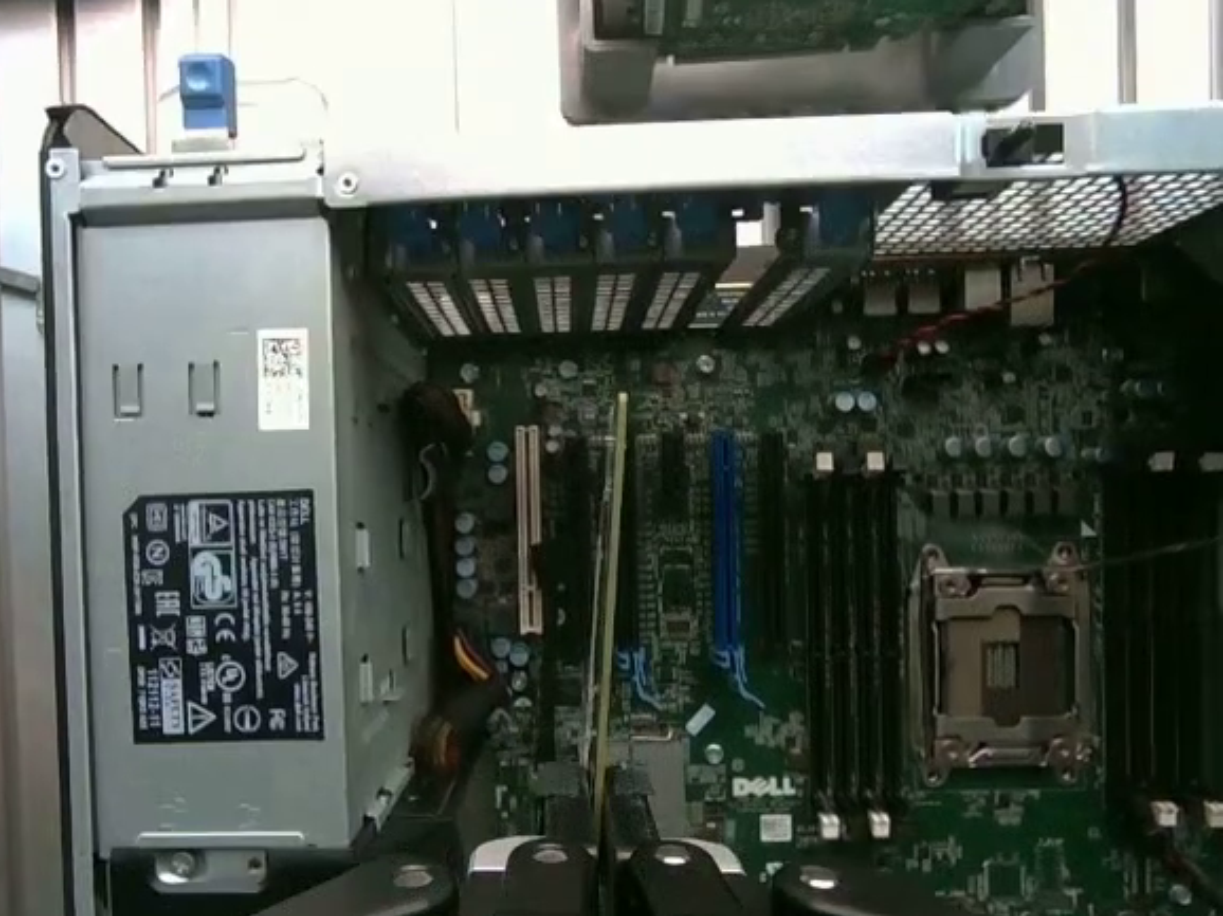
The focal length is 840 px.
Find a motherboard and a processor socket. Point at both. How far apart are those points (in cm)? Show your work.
Motherboard: at (915, 551), depth ≈ 35.2 cm
Processor socket: at (999, 646), depth ≈ 34.9 cm
Difference in the image plane ≈ 5.3 cm
Depth difference = 35.2 − 34.9 = 0.3 cm
Straight-line distance = √(difference in the image plane² + depth difference²) = √(5.3² + 0.3²) = 5.3 cm
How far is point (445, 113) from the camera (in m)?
0.371
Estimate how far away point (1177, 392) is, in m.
0.348
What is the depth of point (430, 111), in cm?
37.1
